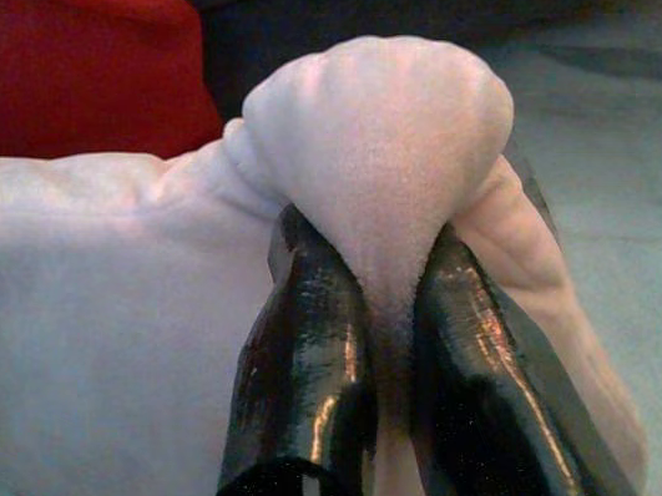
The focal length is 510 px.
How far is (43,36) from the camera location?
0.32 meters

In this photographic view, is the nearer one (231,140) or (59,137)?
(231,140)

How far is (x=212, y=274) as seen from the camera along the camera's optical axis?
123 mm

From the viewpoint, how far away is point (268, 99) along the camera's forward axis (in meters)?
0.09

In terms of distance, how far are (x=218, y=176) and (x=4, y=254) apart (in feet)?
0.28

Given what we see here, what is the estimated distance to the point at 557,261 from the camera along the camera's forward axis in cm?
11.9

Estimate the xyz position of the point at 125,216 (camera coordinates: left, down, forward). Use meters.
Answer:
(0.056, -0.009, 0.134)

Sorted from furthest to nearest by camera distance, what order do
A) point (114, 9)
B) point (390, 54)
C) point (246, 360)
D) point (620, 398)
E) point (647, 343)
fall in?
point (647, 343) → point (114, 9) → point (620, 398) → point (390, 54) → point (246, 360)

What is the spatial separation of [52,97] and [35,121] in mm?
26

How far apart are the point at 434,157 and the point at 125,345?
0.333 feet

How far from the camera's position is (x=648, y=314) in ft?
1.74

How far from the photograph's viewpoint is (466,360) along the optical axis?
2.36 inches

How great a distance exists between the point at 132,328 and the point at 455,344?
10.0 centimetres

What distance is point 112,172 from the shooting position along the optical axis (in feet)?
0.50

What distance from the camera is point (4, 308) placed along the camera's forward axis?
0.16 m

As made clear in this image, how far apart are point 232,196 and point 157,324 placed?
0.137 ft

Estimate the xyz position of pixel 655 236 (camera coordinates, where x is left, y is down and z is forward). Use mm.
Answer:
(-374, -14, 582)

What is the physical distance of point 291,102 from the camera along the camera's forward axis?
0.09 meters

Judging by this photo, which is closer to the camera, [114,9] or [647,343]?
[114,9]

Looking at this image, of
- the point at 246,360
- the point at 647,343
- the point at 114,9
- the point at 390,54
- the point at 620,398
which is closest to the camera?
the point at 246,360

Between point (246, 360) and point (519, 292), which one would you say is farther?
point (519, 292)

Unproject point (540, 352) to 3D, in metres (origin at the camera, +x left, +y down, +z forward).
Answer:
(-0.025, 0.013, 0.062)

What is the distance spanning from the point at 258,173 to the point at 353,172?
1.30 inches
